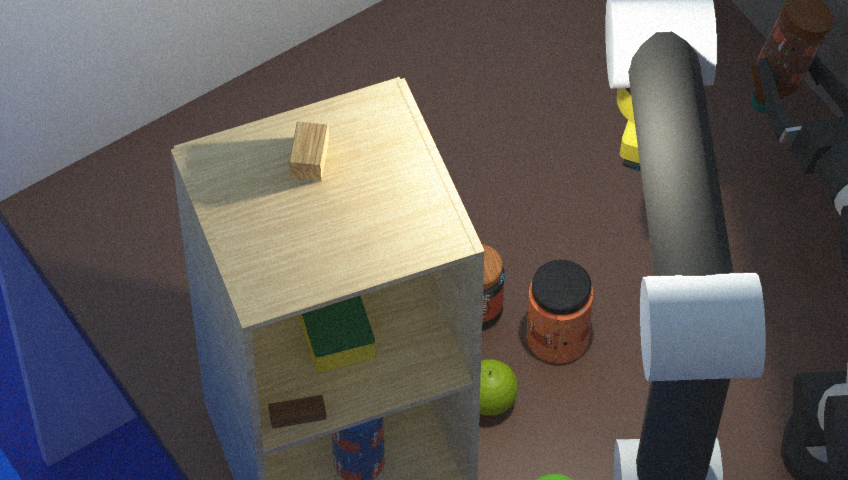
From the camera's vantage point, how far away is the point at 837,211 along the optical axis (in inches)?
137.91

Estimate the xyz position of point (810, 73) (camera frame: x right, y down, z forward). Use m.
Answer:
(0.472, -0.204, 3.457)

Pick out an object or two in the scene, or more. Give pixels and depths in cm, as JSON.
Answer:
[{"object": "block", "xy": [297, 411], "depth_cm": 302.1}]

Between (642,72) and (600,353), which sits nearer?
(642,72)

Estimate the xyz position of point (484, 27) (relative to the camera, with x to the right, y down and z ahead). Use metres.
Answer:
(0.078, -0.275, 3.659)

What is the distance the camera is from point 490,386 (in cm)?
330.0

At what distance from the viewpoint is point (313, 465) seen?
3.300m

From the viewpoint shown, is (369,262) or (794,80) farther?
(794,80)

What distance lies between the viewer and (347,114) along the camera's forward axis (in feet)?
9.631

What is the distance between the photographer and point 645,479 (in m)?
3.040

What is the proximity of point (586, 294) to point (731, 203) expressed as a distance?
311mm

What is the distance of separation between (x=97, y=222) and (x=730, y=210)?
0.783 metres

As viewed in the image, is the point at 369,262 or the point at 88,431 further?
the point at 88,431

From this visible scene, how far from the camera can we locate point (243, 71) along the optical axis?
11.864 feet

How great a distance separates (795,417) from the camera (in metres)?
3.255

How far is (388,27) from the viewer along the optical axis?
365.9 cm

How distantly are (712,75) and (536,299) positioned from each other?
393 millimetres

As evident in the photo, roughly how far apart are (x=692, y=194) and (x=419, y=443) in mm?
623
